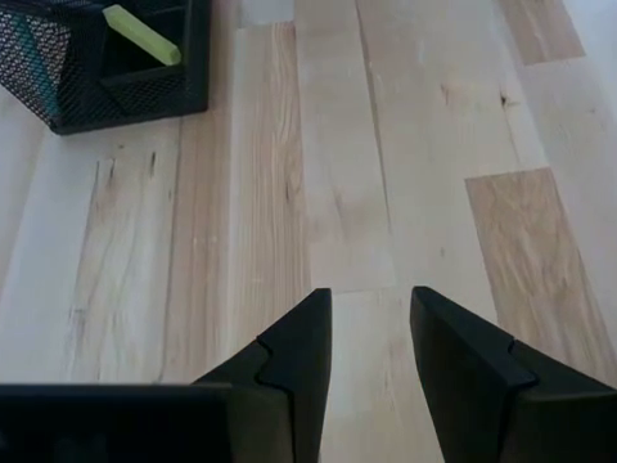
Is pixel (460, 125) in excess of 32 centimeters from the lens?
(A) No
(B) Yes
(A)

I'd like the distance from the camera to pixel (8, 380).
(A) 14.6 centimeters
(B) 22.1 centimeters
(B)

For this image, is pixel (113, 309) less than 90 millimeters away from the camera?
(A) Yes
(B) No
(B)

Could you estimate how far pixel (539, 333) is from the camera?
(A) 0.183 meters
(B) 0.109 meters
(A)

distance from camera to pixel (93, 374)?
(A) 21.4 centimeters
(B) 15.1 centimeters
(A)

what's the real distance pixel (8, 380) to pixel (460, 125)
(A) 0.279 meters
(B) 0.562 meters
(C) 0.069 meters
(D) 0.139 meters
(A)

